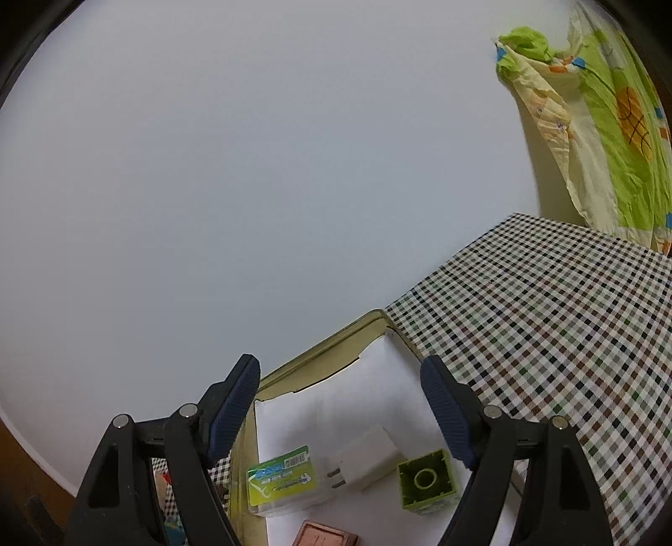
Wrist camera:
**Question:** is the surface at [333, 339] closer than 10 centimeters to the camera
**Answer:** nope

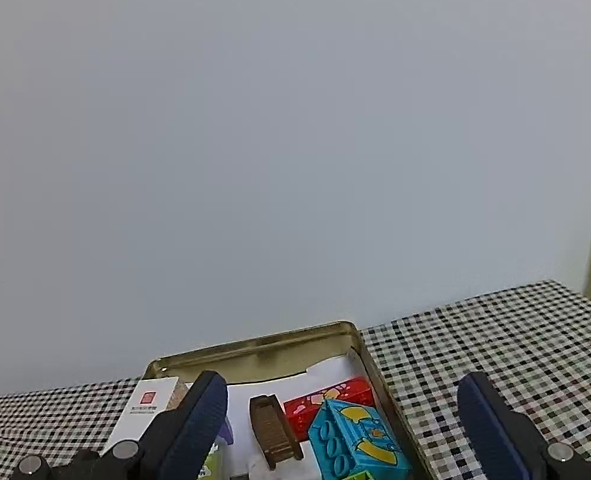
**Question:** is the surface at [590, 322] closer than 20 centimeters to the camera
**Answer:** nope

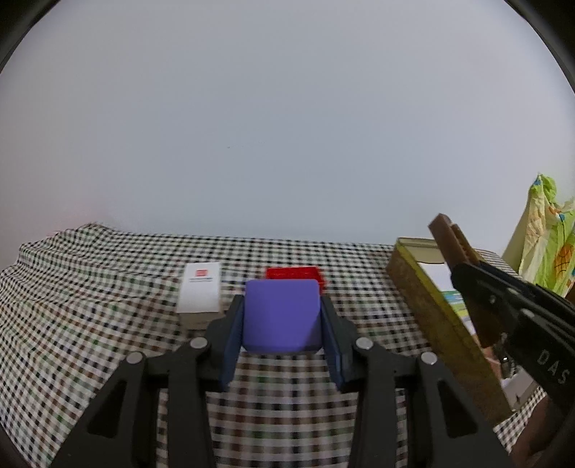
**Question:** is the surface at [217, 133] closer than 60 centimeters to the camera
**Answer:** yep

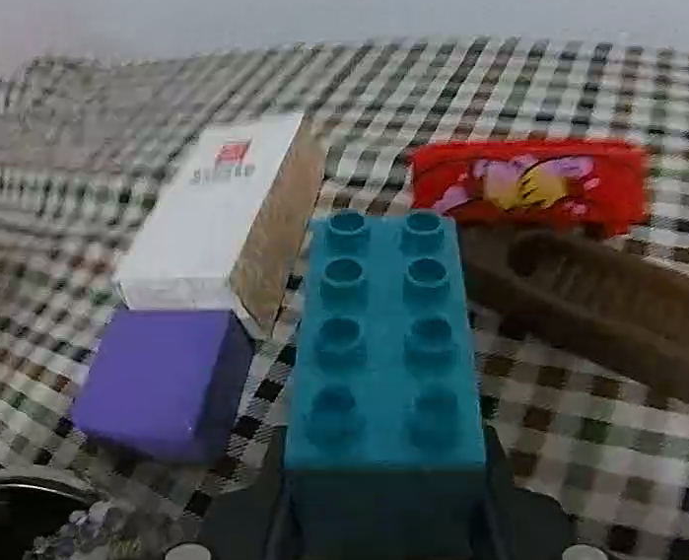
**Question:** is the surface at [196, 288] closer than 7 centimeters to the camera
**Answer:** nope

